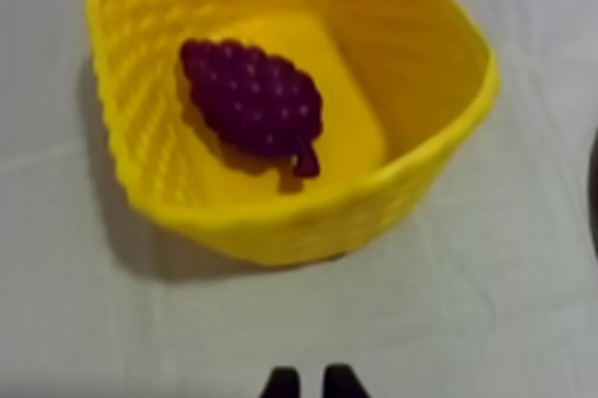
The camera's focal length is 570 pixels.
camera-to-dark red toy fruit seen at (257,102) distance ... 339 mm
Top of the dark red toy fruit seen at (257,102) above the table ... 48 mm
